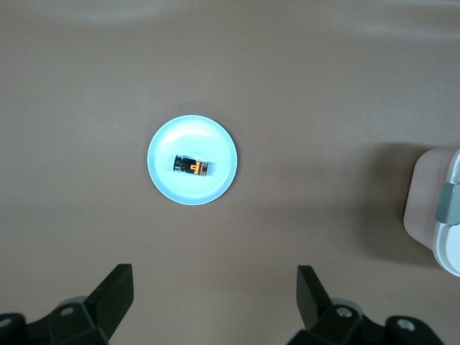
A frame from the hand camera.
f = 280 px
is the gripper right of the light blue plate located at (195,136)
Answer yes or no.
Yes.
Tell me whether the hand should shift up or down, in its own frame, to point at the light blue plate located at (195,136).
Up.
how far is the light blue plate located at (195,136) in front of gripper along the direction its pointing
Around 42.7 cm.
